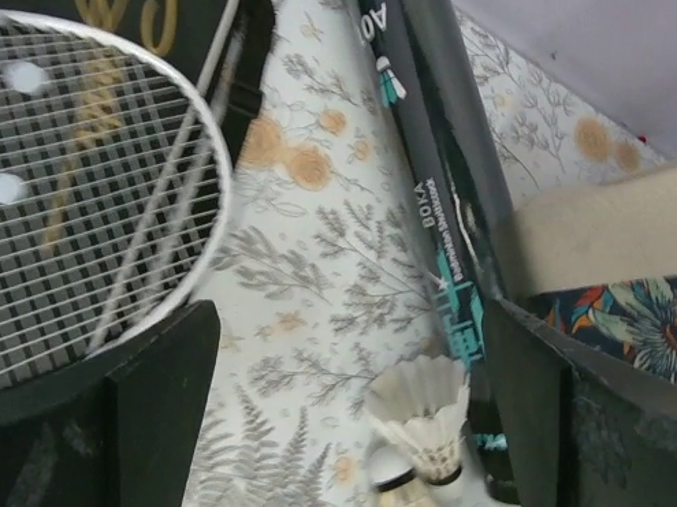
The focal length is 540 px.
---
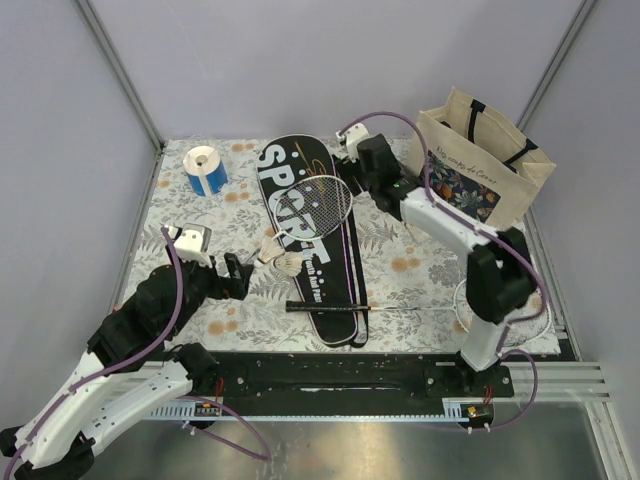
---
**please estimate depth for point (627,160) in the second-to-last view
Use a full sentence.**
The z-distance from the camera to point (627,160) in the second-to-last view is 0.456m.

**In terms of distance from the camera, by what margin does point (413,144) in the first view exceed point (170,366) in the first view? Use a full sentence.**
The distance from the camera to point (413,144) in the first view exceeds that to point (170,366) in the first view by 0.213m.

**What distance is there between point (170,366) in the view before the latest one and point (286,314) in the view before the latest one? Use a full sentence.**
The distance separating point (170,366) in the view before the latest one and point (286,314) in the view before the latest one is roughly 0.219m.

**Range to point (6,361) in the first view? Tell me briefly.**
The depth of point (6,361) in the first view is 0.263m.

